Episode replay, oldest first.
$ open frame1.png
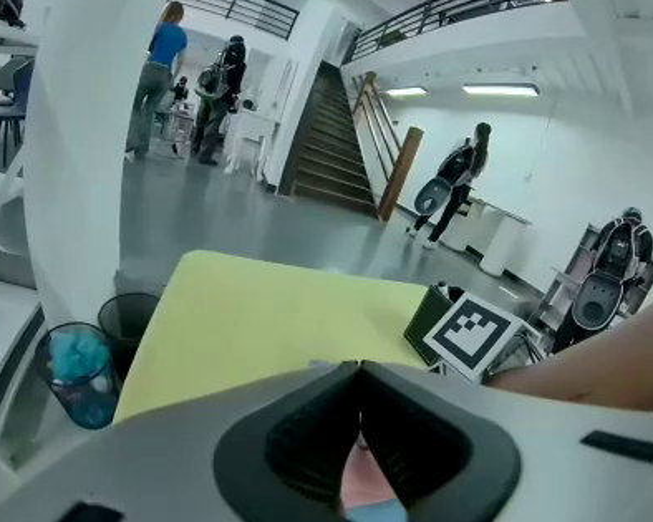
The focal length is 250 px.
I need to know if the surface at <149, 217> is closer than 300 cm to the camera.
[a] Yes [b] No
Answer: [a]
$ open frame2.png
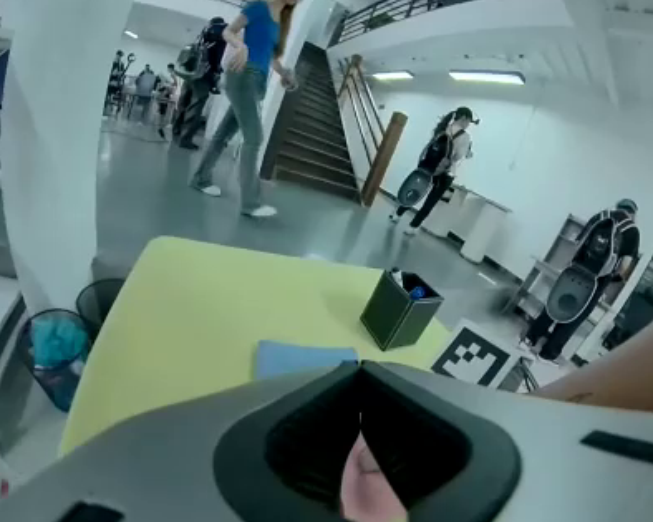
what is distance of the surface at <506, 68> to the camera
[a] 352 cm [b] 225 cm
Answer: [b]
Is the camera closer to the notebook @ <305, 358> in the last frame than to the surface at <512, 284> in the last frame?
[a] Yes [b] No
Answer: [a]
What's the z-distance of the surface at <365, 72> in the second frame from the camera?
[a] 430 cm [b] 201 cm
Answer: [a]
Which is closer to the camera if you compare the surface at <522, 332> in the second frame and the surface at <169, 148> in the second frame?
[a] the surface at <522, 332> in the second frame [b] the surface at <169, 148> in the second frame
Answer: [a]
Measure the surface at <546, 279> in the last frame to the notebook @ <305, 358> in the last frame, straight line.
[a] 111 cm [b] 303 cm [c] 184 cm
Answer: [b]
